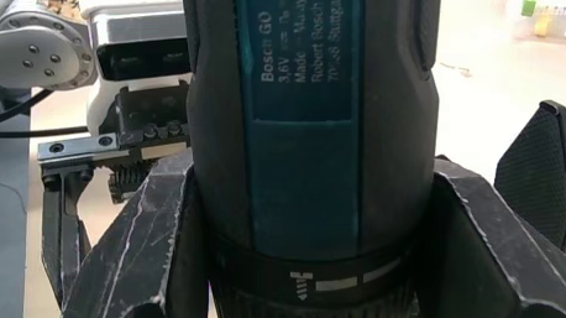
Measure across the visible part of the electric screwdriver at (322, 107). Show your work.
Actual span ≈ 3.5 cm
Edge pixels: (188, 107), (436, 107)
Span in pixels = 436 - 188 = 248 px
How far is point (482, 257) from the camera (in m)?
0.061
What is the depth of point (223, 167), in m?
0.068
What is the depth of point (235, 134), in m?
0.065
